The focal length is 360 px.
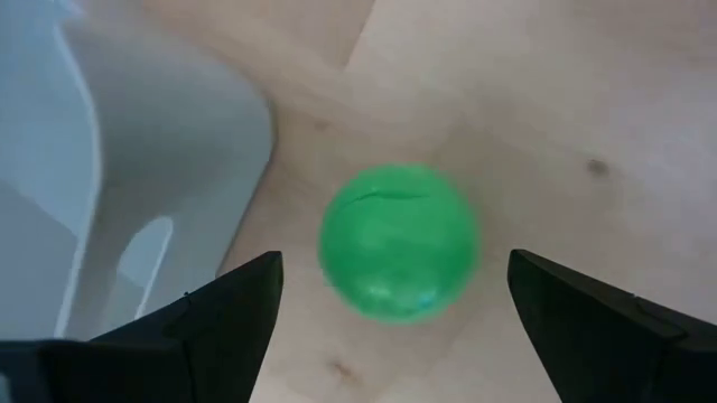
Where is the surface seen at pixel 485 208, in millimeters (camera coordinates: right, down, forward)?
(46, 2, 133)

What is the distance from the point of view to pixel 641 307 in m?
0.069

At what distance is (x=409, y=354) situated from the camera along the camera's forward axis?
15.6cm

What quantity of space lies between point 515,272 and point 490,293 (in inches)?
1.53

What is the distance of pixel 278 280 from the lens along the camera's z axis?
0.331ft

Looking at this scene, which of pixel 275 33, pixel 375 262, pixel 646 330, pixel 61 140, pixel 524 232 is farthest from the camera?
pixel 61 140

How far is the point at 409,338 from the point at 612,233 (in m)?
0.086

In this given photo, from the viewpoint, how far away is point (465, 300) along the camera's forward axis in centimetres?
14.2

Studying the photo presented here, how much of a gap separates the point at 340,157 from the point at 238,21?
0.243 feet

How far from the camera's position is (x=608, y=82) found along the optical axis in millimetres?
112

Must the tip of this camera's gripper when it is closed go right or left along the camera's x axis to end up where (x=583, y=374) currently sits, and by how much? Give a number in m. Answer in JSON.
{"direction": "right", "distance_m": 0.036}

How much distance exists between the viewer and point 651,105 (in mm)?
110

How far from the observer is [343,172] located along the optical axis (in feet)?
0.496

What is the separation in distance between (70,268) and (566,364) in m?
0.220

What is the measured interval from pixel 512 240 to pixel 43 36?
10.11 inches

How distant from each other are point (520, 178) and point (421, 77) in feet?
0.165

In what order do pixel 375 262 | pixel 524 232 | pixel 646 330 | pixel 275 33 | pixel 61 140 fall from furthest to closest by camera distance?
pixel 61 140 → pixel 275 33 → pixel 524 232 → pixel 375 262 → pixel 646 330

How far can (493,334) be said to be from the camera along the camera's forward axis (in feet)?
0.462

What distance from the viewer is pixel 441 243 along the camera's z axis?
0.102 m

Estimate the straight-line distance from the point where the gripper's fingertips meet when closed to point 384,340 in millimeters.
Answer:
65

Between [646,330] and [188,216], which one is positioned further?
[188,216]

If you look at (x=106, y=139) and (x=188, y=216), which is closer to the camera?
(x=106, y=139)

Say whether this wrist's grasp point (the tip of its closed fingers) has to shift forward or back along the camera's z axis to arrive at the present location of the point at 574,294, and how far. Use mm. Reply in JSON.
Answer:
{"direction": "back", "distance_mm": 32}

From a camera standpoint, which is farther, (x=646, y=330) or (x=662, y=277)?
(x=662, y=277)

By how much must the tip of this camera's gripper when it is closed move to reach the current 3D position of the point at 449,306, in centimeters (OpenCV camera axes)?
(2.5, 2.2, 3.6)

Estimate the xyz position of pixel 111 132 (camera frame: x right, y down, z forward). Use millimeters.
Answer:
(-52, -15, 75)

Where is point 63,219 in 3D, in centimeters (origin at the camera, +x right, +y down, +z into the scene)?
(-16.8, 0.9, 20.3)
